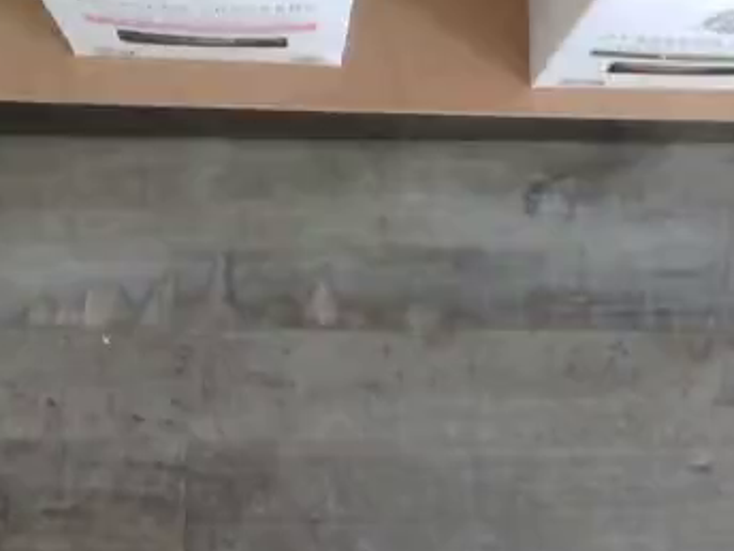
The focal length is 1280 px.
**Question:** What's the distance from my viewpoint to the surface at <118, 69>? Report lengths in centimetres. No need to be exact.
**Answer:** 56

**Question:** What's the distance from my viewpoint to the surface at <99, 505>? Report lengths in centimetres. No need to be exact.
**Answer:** 61

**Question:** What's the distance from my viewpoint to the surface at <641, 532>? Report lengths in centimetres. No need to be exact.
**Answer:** 62

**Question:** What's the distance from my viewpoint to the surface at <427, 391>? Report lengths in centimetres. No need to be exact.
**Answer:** 63

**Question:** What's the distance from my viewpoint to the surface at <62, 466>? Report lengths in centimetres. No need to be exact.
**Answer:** 61

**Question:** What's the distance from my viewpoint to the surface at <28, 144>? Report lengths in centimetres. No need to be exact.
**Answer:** 63

